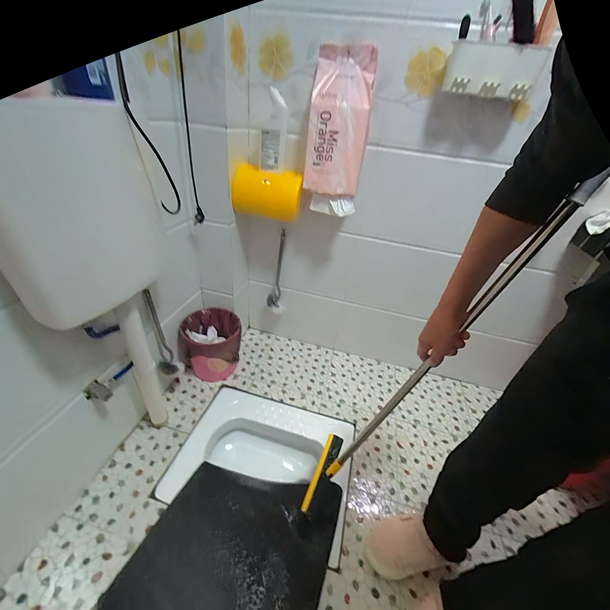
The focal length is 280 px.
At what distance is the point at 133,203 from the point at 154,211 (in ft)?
0.182

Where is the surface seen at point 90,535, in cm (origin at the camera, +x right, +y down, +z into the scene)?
(-54.6, 58.6, 71.2)

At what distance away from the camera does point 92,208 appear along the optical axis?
0.766 m

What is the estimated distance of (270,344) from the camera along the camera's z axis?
1353mm

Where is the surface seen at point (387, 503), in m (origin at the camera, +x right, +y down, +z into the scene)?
(0.250, 0.604, 0.852)

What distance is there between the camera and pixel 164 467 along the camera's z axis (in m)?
0.860

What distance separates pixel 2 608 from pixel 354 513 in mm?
818

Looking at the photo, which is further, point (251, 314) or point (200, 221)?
point (251, 314)

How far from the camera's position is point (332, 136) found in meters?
0.880

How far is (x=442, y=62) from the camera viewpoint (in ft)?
2.770

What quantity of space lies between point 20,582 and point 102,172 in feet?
3.084

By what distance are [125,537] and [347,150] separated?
125.0 cm

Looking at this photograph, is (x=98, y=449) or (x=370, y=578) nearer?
(x=370, y=578)

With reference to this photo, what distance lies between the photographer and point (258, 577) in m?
0.692

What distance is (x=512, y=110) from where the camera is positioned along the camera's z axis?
0.810 m

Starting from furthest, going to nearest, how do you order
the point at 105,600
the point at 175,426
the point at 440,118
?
the point at 175,426 > the point at 440,118 > the point at 105,600

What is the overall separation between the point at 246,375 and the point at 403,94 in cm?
115.9

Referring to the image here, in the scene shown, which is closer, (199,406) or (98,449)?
(98,449)

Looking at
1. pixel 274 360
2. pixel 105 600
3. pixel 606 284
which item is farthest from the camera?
pixel 274 360

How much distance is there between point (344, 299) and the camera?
122.1 centimetres

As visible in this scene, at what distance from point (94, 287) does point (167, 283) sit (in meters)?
0.229

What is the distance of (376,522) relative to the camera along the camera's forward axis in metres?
0.807

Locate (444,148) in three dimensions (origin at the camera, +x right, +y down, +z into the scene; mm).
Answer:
(445, -501, 894)
